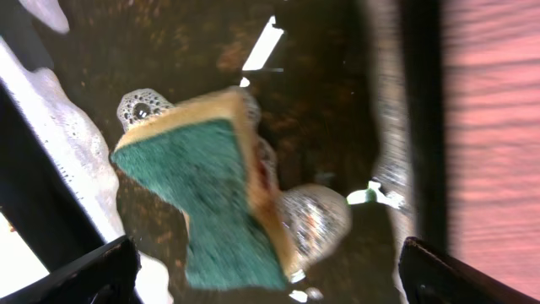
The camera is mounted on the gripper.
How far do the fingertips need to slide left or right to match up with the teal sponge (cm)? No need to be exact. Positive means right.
-3

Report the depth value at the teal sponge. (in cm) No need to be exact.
11

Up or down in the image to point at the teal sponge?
up

